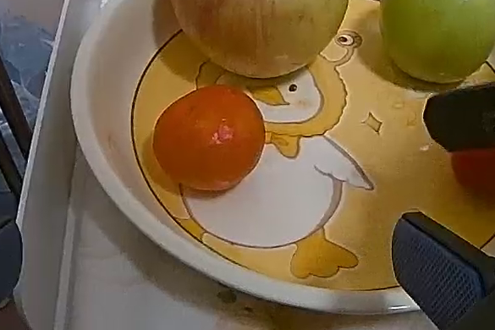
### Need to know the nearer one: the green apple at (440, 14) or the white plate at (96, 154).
the white plate

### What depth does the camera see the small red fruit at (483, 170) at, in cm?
21.3 centimeters

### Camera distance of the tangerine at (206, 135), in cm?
21.1 centimeters

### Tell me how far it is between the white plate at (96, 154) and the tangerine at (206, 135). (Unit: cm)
3.7 centimeters

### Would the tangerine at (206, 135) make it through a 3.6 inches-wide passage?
yep

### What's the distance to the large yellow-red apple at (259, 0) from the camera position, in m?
0.230 meters

